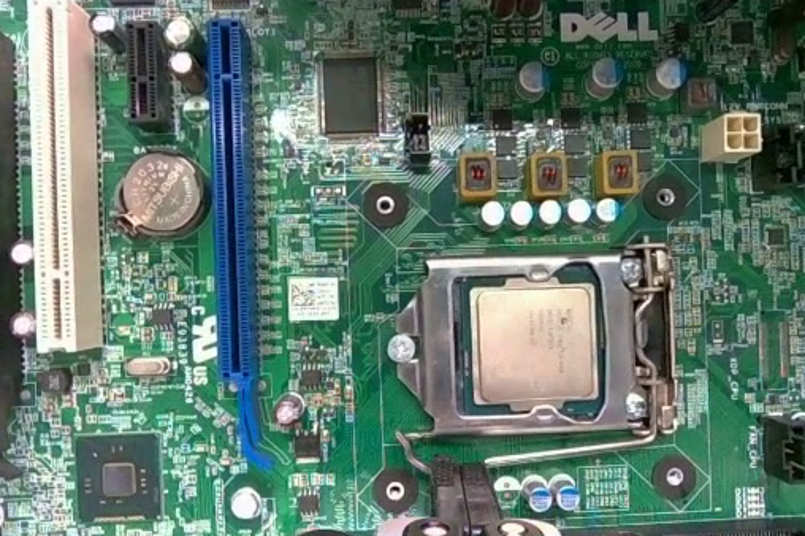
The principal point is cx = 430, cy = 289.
**Question:** Give me the signed offset of the coin battery from the camera along each of the axes x right, y up, z forward, in millimeters.
**Answer:** (-69, 25, 158)

**Question:** Camera-frame coordinates of the metal-framed socket (x right, y up, z forward), in millimeters?
**Answer:** (1, -18, 164)

**Question:** Measured from the camera, what are the coordinates of the cpu along x right, y up, z forward? Please use millimeters.
**Answer:** (26, -15, 162)

